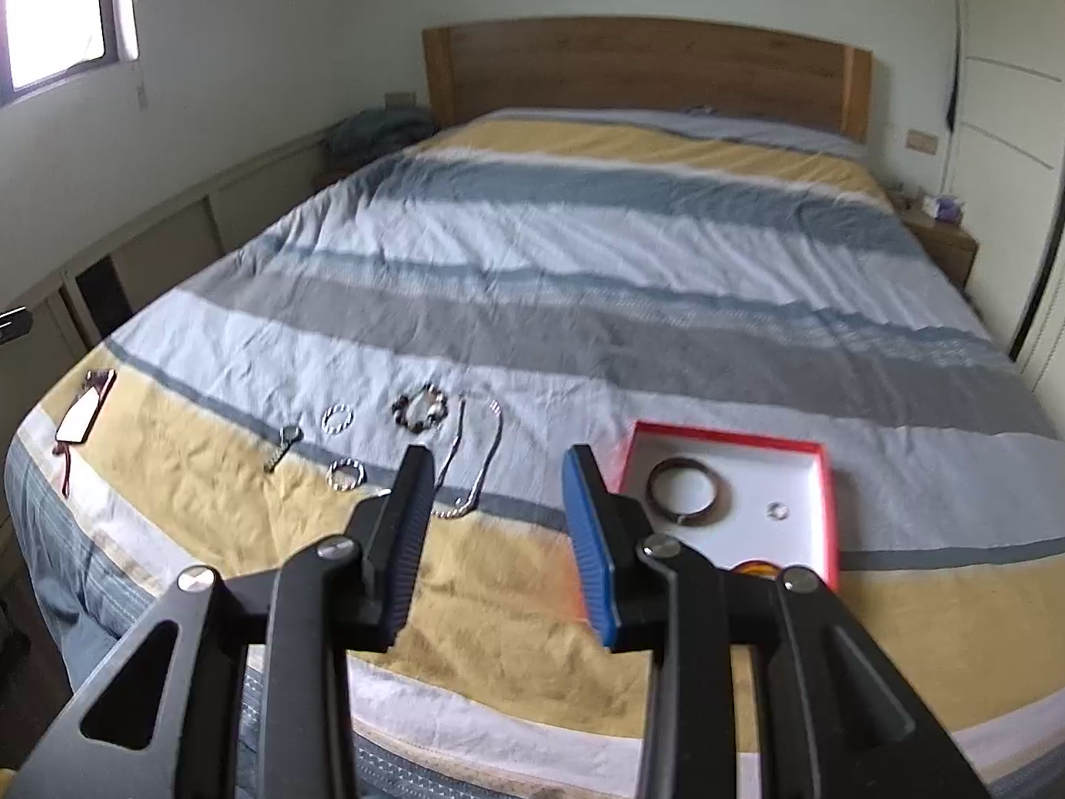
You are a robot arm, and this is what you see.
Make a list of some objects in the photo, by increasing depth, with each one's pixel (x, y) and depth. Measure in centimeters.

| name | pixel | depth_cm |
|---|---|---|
| red and white tray | [775, 503] | 38.6 |
| wooden headboard | [475, 69] | 178.6 |

